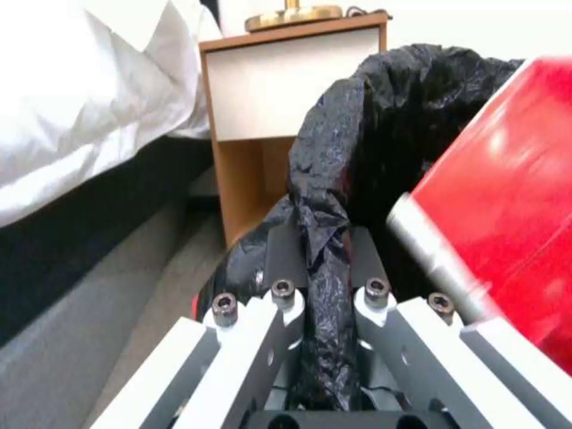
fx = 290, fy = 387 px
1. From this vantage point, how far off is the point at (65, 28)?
36.8 centimetres.
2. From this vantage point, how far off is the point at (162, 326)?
65.4 centimetres.
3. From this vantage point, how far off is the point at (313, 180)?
10.9 centimetres.
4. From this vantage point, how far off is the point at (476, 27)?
77.0 centimetres.
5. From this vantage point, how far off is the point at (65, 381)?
44.7 centimetres.
